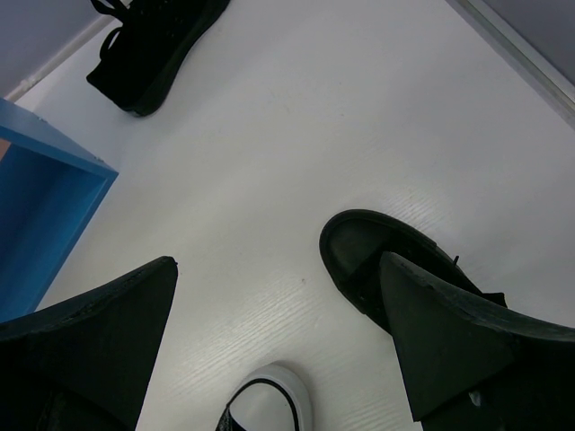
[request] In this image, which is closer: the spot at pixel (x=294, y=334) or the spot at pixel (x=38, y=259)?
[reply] The spot at pixel (x=294, y=334) is closer.
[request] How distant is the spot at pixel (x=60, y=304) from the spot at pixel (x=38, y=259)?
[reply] 44.4cm or so.
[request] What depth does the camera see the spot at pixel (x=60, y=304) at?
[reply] It's about 9.3cm away.
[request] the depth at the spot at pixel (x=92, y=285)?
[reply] 42.7cm, roughly.
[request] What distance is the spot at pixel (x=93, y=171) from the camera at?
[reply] 41.6cm, roughly.
